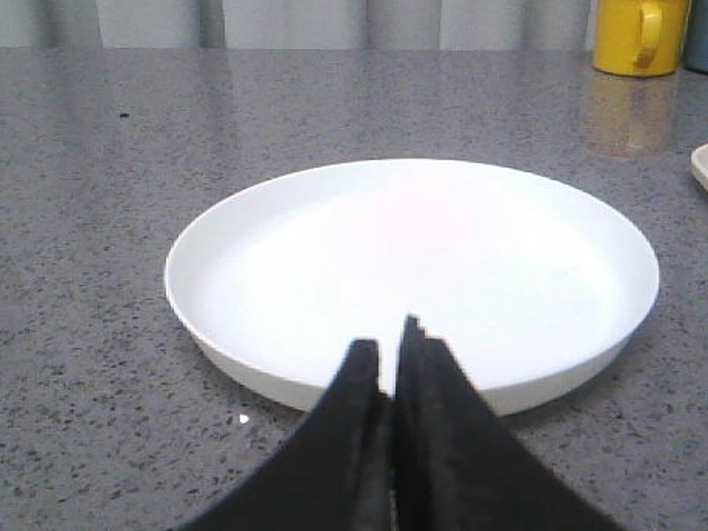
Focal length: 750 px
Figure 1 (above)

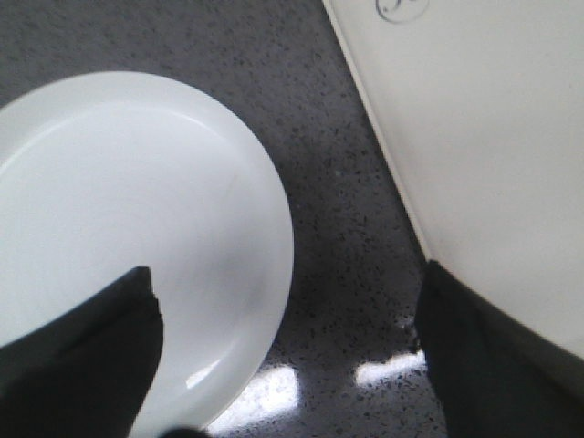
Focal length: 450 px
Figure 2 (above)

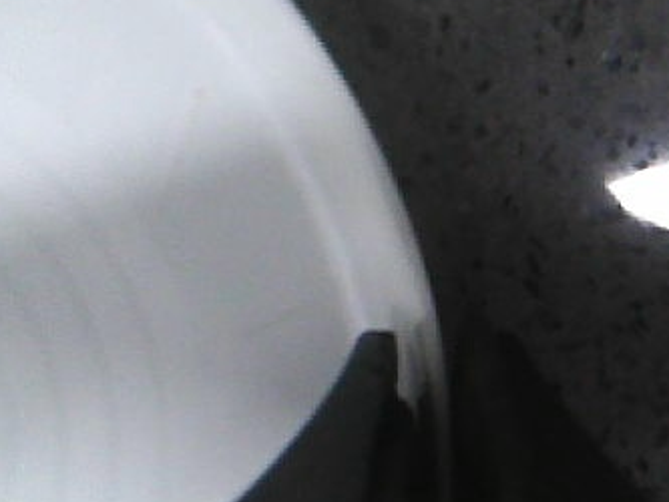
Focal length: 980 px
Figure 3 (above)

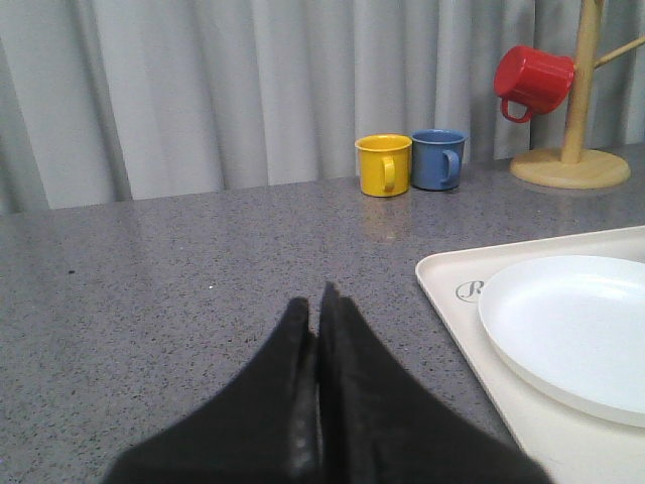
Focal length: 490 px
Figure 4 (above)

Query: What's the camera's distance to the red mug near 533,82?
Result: 61.4 centimetres
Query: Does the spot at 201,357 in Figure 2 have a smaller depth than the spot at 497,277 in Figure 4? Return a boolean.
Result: True
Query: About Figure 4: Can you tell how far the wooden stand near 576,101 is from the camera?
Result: 65.9 centimetres
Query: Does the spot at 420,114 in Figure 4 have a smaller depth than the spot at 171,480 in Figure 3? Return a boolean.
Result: False
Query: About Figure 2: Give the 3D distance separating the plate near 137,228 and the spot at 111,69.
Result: 9.0 centimetres
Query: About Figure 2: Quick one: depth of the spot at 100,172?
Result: 23.1 centimetres
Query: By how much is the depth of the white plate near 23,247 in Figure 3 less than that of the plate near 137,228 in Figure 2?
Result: 8.6 centimetres
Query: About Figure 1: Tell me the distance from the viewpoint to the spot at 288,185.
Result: 36.2 centimetres
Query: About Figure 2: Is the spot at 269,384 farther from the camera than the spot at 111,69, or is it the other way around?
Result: The spot at 111,69
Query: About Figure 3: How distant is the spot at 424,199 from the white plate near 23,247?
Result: 5.5 centimetres
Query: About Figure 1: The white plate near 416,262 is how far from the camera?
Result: 31.9 centimetres
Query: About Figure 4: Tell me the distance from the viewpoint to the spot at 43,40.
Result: 63.0 centimetres
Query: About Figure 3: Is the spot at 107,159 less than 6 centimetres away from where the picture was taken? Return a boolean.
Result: False
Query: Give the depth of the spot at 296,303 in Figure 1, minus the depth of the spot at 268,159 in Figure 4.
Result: -44.5 centimetres
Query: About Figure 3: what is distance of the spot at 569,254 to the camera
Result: 12.3 centimetres
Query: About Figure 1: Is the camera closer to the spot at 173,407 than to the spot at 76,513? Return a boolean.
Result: False
